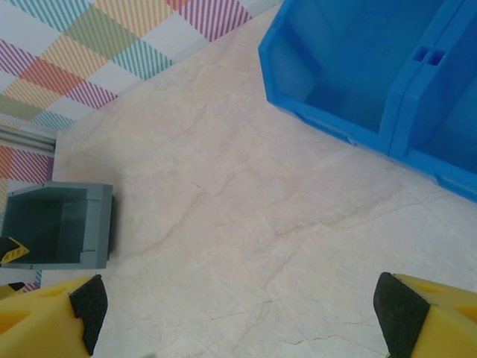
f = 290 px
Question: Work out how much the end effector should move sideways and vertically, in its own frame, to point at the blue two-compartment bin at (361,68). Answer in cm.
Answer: right by 14.7, up by 3.8

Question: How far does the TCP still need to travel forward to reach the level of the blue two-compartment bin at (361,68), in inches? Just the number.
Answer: 11.8

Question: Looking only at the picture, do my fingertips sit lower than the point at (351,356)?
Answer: no

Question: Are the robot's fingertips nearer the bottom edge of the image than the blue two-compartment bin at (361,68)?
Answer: yes

